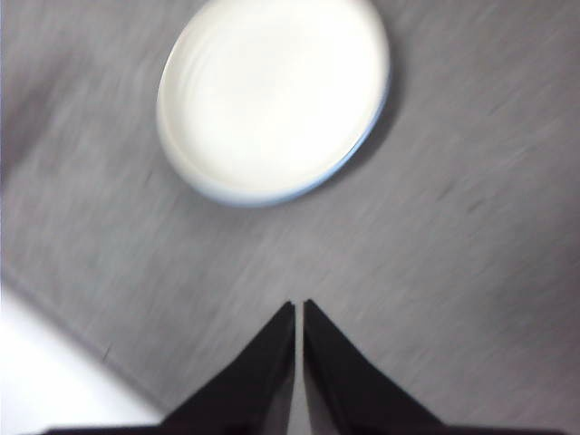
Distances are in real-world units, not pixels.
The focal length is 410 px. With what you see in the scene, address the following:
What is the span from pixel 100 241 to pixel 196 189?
0.108 metres

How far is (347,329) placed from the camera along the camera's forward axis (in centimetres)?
31.0

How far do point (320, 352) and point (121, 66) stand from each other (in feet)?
1.526

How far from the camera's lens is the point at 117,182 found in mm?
414

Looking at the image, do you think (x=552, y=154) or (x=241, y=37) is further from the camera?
(x=241, y=37)

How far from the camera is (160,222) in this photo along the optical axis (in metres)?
0.387

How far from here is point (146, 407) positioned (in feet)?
1.099

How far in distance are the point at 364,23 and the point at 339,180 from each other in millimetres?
139

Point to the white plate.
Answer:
[271, 95]

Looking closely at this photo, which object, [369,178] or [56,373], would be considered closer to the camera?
[369,178]

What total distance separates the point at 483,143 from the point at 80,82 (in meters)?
0.433

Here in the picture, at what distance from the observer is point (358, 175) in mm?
345

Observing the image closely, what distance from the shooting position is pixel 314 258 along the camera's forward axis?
0.334 m

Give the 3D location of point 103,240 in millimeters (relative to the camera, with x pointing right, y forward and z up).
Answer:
(-187, 398, -24)

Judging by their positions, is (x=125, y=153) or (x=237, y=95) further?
(x=125, y=153)

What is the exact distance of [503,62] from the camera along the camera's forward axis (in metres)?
0.337

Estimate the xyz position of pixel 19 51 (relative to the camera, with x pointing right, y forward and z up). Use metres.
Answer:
(-0.353, 0.518, 0.210)

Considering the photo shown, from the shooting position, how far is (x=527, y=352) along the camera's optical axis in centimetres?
27.5
